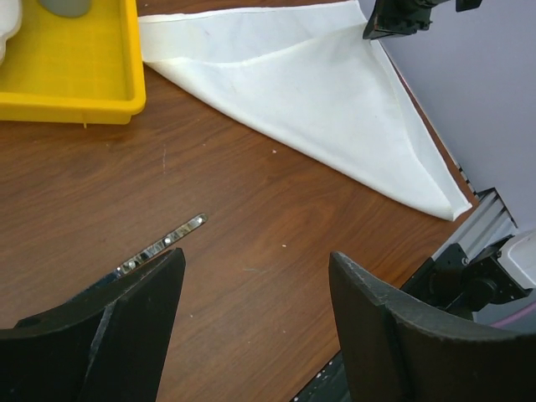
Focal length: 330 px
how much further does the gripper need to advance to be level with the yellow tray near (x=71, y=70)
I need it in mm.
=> 302
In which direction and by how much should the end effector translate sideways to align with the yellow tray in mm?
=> left by 235
